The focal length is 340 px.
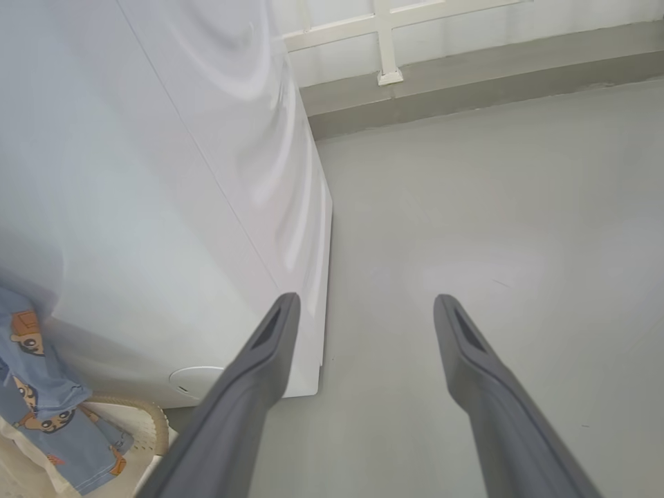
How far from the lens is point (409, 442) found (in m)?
0.383

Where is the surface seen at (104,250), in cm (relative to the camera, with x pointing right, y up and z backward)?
(-16.3, -0.1, -25.3)

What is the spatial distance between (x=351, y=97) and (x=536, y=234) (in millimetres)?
677

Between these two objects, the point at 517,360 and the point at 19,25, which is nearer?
the point at 19,25

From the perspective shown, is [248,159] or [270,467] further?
[270,467]

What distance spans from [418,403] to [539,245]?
339 millimetres

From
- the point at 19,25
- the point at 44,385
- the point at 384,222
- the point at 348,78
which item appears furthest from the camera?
the point at 348,78

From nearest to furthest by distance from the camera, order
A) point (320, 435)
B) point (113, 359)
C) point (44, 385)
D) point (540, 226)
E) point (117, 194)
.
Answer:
point (117, 194) → point (44, 385) → point (113, 359) → point (320, 435) → point (540, 226)

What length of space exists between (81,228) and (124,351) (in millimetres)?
169

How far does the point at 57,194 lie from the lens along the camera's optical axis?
0.729 ft

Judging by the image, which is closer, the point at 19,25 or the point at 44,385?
the point at 19,25

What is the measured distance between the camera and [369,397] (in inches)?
17.15

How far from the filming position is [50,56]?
168mm

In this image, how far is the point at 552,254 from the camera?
1.729 feet

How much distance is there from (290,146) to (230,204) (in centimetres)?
23.7

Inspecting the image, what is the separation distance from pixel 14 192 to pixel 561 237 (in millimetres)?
674

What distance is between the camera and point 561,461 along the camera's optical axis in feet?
0.176

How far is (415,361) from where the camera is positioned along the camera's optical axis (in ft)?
1.496

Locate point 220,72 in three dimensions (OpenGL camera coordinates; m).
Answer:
(-0.094, 0.150, -0.306)

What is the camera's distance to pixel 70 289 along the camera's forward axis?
286mm

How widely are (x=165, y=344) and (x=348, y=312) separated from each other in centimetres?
28.0

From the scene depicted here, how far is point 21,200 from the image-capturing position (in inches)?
9.84

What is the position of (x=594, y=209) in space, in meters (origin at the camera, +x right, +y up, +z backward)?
(0.463, 0.072, -0.571)
